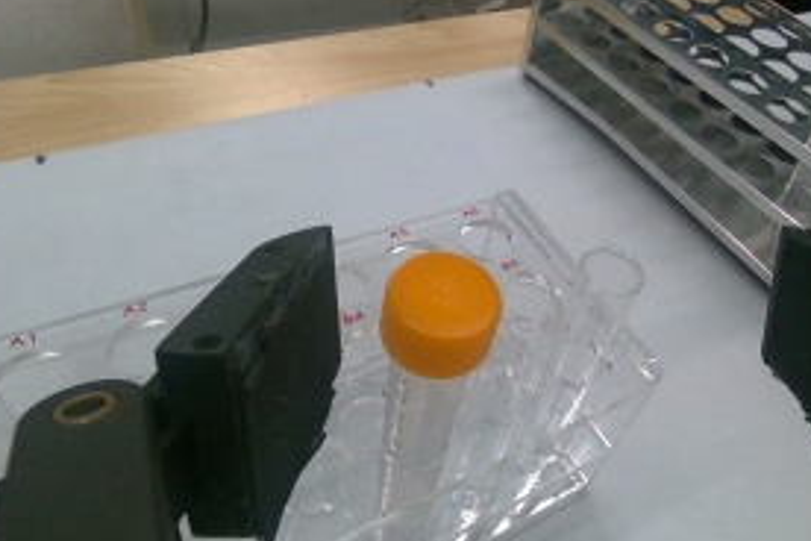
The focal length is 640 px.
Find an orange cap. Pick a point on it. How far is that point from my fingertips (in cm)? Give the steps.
Where the fingertips would meet: pixel (544, 270), depth ≈ 11.2 cm
Orange cap: pixel (442, 295), depth ≈ 11.0 cm
Forward = object depth − fingertip depth = 11.0 − 11.2 = -0.2 cm
Right of the fingertips ≈ -1.8 cm
Down from the fingertips ≈ 0.4 cm
Distance = √(forward² + right² + down²) = √((-0.2)² + (-1.8)² + 0.4²) = 1.9 cm
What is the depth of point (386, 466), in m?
0.140
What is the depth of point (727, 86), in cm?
27.9
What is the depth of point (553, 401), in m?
0.160
